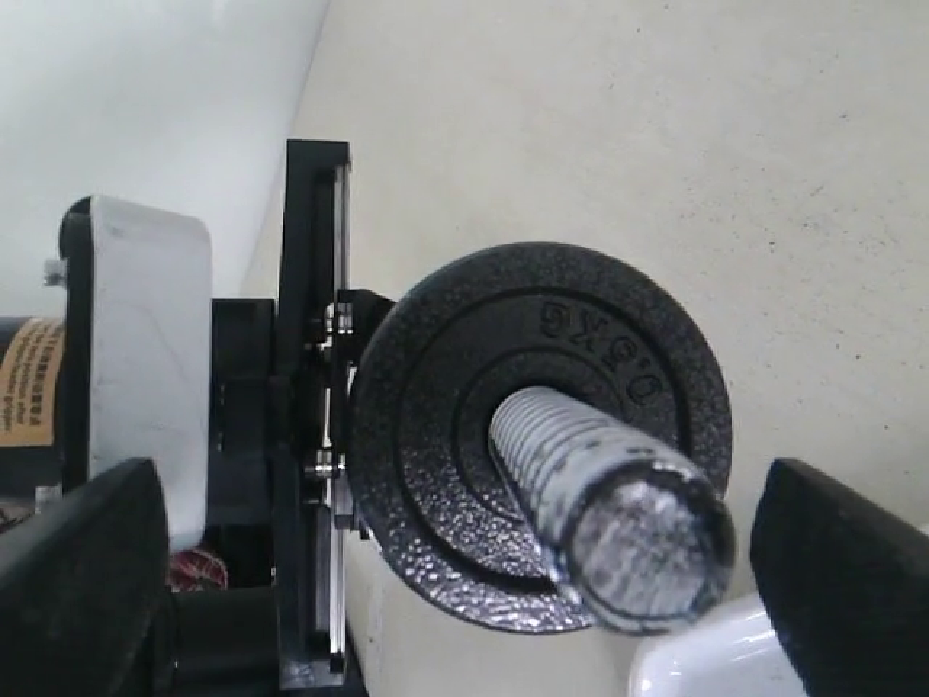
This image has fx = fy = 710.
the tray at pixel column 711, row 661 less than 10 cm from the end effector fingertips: No.
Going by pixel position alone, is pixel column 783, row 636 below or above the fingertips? Below.
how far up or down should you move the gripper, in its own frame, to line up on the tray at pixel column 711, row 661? Down: 14.7 cm.
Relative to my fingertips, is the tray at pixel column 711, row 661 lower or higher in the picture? Lower.
